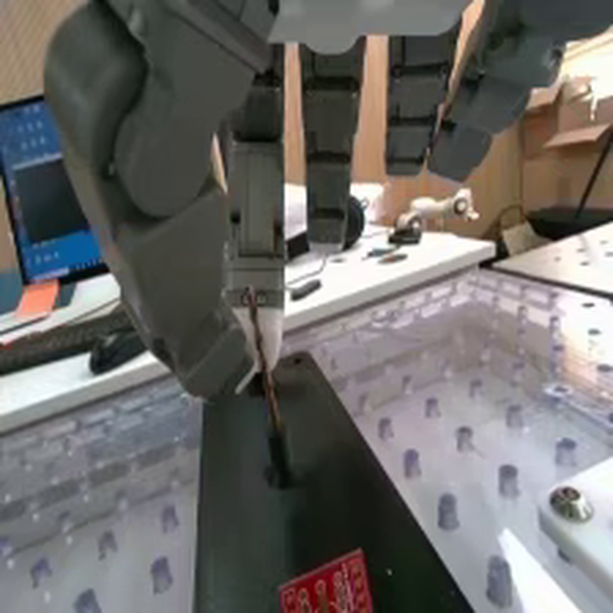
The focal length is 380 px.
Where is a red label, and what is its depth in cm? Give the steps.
Location: (340, 587)
Opposite edges: (291, 581), (365, 581)
Span in pixels = 365 − 291 = 74 px
True span ≈ 1.6 cm
Distance from the camera = focal length × true span ÷ span in pixels = 380 × 1.6 ÷ 74 = 8.2 cm
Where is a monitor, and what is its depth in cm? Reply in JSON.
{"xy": [53, 233], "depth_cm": 85.5}
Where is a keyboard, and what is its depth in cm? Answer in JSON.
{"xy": [61, 340], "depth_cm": 72.6}
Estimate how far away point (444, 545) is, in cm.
11.5
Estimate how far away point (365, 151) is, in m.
2.515
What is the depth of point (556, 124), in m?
2.662
